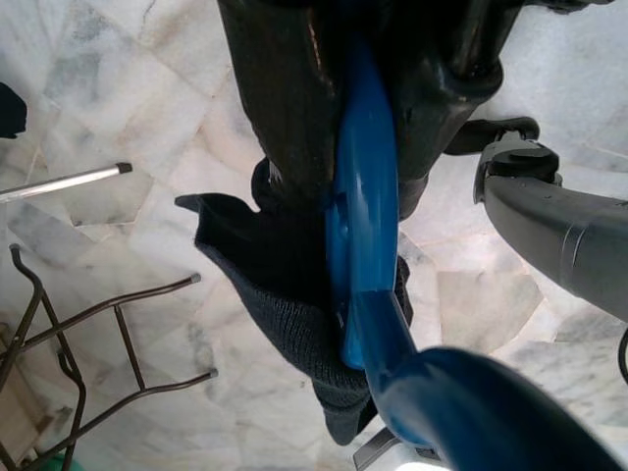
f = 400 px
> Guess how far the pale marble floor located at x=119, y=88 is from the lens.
Approx. 29.9 inches
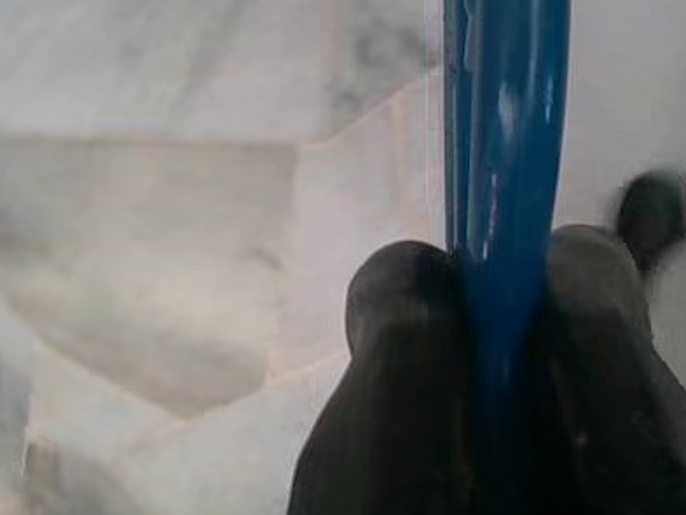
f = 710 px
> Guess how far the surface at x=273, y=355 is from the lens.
Approx. 26.8 inches
